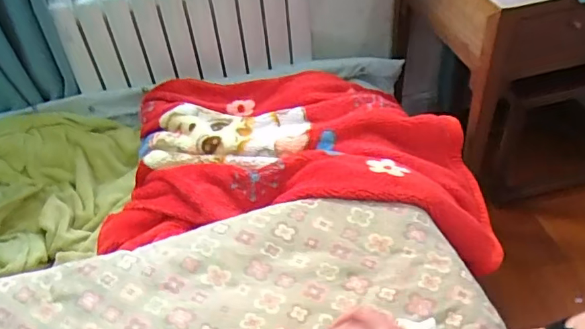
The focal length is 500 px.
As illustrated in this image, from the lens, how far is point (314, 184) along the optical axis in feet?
3.276

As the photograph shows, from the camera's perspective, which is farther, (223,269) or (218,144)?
(218,144)

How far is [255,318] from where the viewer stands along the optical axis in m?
0.812

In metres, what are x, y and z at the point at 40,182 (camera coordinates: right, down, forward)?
(-0.645, 0.045, 1.281)

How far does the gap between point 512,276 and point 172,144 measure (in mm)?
951

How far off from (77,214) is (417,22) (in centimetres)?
107.5

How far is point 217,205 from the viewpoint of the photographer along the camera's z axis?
1.065 meters

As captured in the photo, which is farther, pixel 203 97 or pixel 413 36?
pixel 413 36

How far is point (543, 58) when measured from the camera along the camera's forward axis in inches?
43.99

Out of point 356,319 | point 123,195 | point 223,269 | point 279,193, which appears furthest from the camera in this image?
point 123,195

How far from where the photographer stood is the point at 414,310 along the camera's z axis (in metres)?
0.801

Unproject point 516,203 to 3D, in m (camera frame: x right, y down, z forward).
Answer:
(0.693, 0.121, 1.546)

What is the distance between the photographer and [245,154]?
111.5 cm

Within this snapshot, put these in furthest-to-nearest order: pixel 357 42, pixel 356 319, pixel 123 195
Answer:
pixel 357 42, pixel 123 195, pixel 356 319

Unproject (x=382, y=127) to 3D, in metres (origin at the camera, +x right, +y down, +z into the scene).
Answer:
(0.206, -0.084, 1.153)

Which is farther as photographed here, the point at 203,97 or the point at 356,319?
the point at 203,97

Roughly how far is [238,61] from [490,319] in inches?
36.24

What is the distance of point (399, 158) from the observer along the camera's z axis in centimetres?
109.7

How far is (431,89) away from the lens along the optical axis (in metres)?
1.781

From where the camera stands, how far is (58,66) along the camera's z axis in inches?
49.44

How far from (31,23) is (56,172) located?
37.0 centimetres

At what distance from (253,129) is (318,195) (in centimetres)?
27.4

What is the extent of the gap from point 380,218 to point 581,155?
2.926 feet
